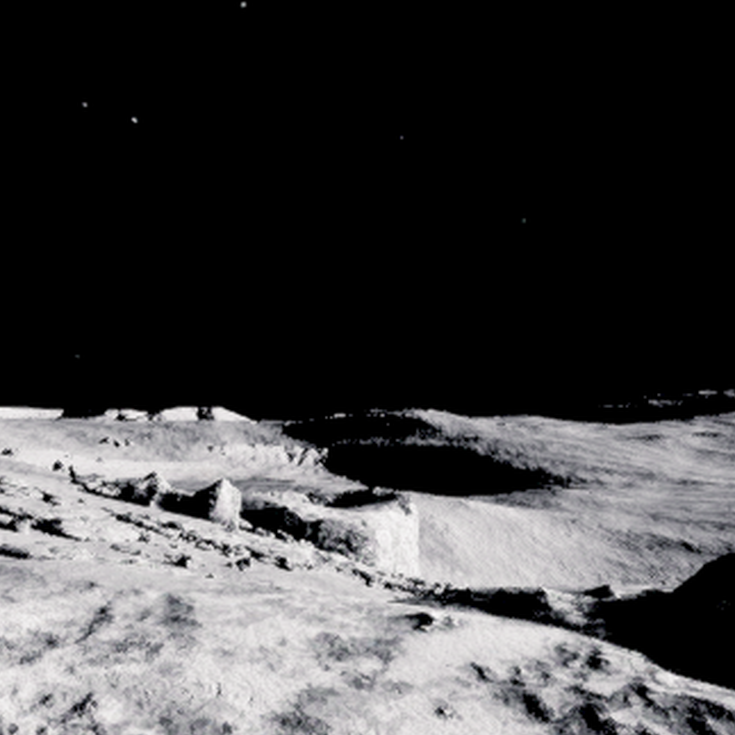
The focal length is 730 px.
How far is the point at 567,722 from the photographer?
21.9 ft

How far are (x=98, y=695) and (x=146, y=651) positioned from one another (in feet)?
3.83

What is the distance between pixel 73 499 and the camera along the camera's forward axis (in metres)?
33.7

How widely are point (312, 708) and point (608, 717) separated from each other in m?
2.97

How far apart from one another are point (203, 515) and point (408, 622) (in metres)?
33.2

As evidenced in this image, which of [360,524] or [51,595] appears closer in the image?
[51,595]

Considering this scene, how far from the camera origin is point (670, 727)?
21.7ft

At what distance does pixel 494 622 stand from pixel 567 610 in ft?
5.08

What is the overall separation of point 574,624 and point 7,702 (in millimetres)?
7339

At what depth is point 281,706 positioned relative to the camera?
669cm

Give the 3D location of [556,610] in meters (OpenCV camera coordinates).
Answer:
(3.03, 3.98, 10.90)

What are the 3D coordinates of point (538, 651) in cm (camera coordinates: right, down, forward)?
(218, 369, 864)

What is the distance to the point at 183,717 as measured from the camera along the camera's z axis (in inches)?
248

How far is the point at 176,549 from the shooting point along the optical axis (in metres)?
23.9

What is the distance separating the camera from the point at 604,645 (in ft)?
29.8

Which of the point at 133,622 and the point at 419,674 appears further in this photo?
the point at 133,622

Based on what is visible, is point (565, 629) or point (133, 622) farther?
point (565, 629)

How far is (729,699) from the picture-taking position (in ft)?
23.4

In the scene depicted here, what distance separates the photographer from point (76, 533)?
20804 millimetres

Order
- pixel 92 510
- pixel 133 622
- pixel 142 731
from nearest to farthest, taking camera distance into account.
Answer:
pixel 142 731 → pixel 133 622 → pixel 92 510

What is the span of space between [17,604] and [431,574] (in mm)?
64579

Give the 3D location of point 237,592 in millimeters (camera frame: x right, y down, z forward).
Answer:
(-1793, 3318, 10369)

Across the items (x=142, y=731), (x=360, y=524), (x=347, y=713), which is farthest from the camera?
(x=360, y=524)
